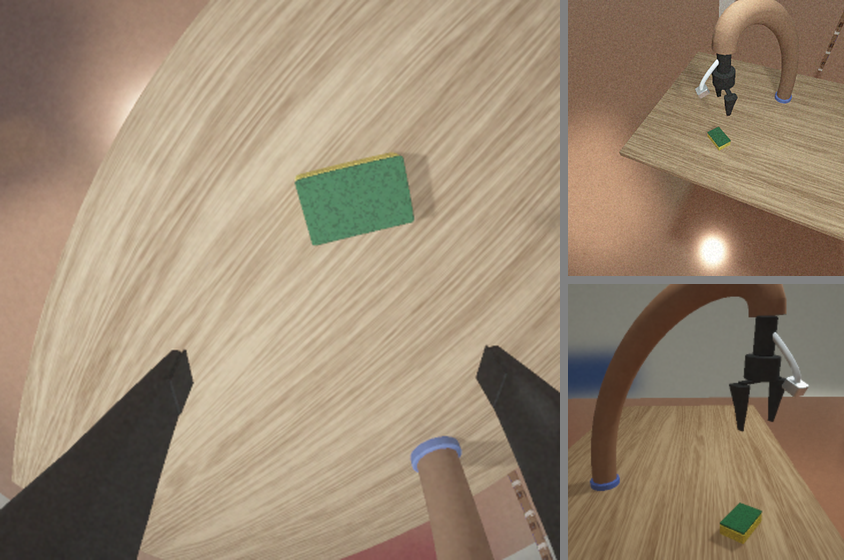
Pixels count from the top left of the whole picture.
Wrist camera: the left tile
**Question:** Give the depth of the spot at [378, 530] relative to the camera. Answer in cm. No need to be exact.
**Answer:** 68 cm.

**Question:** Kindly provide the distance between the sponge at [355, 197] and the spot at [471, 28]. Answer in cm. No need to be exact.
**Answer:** 22 cm.

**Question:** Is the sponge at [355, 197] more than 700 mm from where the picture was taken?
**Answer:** No.

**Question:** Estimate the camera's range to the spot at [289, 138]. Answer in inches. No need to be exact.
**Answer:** 13 in.

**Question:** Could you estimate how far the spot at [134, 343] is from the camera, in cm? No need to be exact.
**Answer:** 45 cm.

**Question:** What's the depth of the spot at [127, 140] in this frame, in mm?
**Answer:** 332 mm.

